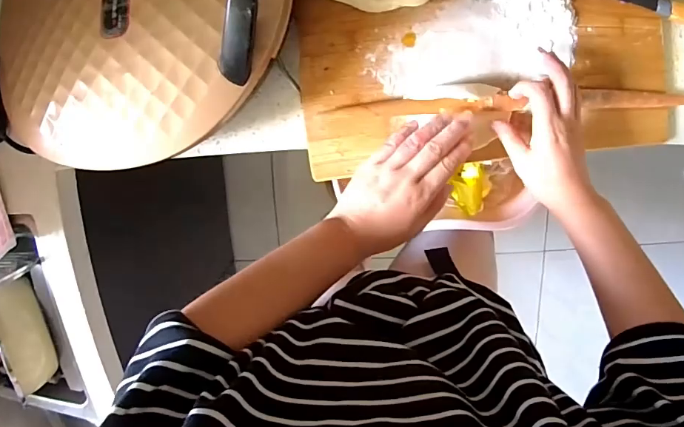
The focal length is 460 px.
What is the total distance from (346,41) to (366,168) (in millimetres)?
132

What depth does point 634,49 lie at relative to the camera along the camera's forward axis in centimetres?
40.0

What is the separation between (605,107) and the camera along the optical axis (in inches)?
16.14

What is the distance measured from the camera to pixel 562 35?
0.41m

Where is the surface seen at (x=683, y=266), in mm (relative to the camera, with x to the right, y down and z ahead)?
(1237, 204, 1315)

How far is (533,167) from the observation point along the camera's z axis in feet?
1.28

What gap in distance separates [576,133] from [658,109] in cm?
14.4

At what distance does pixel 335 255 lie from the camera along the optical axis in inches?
15.61

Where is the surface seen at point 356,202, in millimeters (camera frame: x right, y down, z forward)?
(14, -10, 420)

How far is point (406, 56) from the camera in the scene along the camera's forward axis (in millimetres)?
433

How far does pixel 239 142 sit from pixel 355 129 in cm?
13.2

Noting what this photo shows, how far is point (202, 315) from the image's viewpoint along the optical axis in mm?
326

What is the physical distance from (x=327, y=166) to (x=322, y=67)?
0.336ft

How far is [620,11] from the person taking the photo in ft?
1.27

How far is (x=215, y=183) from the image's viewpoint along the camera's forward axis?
1239 millimetres

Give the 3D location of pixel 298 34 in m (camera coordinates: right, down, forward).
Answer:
(-0.050, -0.182, 0.443)
